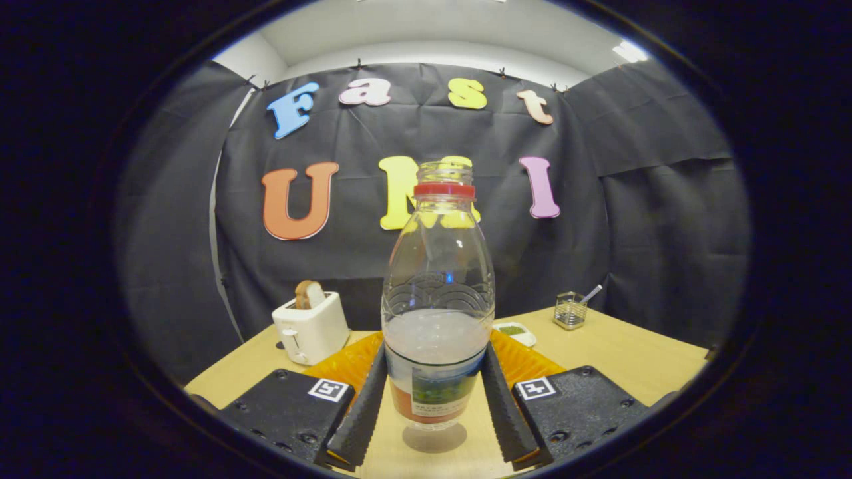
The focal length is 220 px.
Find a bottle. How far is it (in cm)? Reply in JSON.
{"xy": [439, 280], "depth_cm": 9.3}
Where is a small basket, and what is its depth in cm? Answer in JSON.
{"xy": [569, 313], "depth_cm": 51.7}
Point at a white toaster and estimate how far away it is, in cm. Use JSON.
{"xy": [311, 328], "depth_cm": 38.1}
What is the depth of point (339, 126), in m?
0.683
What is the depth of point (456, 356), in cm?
9.2
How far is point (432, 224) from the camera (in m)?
0.097
